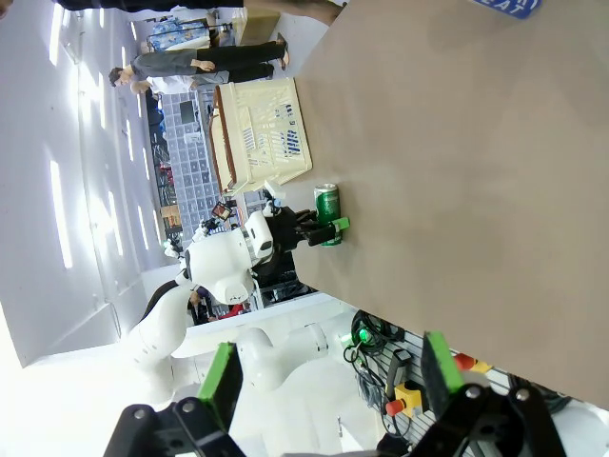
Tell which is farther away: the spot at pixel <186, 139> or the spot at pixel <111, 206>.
the spot at pixel <186, 139>

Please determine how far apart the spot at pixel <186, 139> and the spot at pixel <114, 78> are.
around 3.1 m

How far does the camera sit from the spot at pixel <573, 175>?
around 0.2 m

